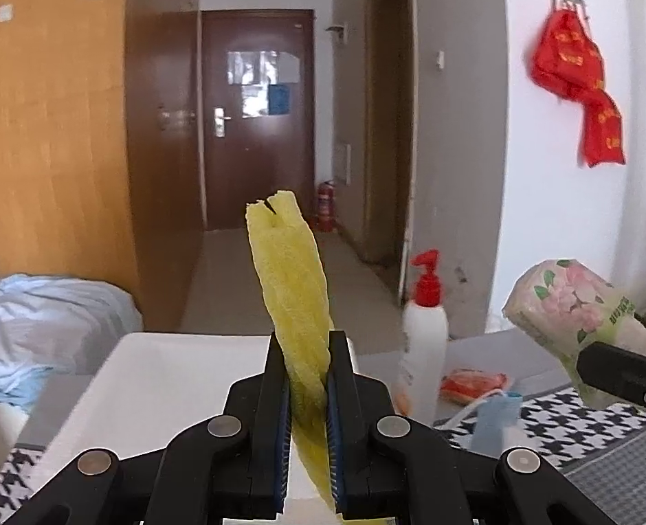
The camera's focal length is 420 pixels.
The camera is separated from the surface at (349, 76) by 10.0 ft.
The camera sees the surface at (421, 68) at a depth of 6.2 ft.
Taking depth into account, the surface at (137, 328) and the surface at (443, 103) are 5.0 ft apart.
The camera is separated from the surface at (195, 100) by 10.5 ft.
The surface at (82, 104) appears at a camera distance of 3.6 ft.
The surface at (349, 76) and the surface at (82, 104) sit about 7.8 ft from each other.
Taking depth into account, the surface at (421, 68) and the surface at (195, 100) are 6.8 ft apart.
